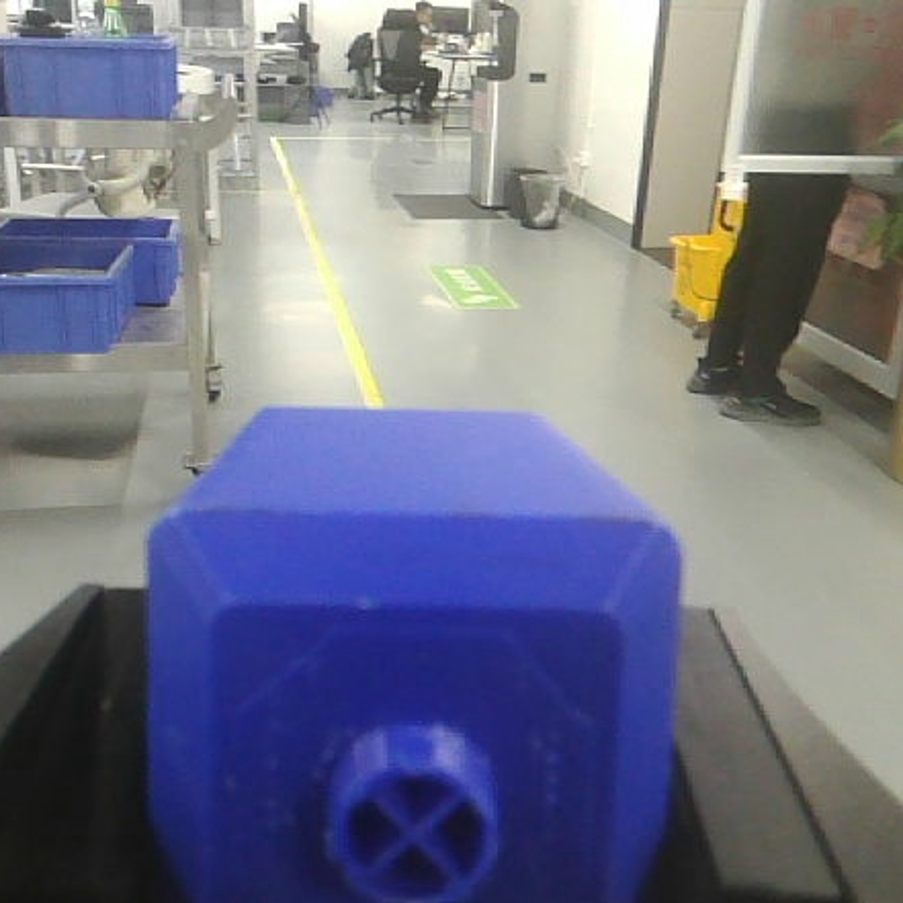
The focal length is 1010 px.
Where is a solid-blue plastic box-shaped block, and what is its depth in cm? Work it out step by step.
Position in the image: (414, 609)
Opposite edges: (150, 696), (672, 696)
Size in pixels = 672 - 150 = 522 px
Physical size: about 4.2 cm
Depth = focal length * physical size / size in pixels = 1010 * 4.2 / 522 = 8.1 cm
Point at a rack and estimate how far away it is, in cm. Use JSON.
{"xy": [156, 342], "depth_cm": 218.4}
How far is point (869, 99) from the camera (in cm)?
254.5
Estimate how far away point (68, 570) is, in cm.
212.6
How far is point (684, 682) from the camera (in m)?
0.10
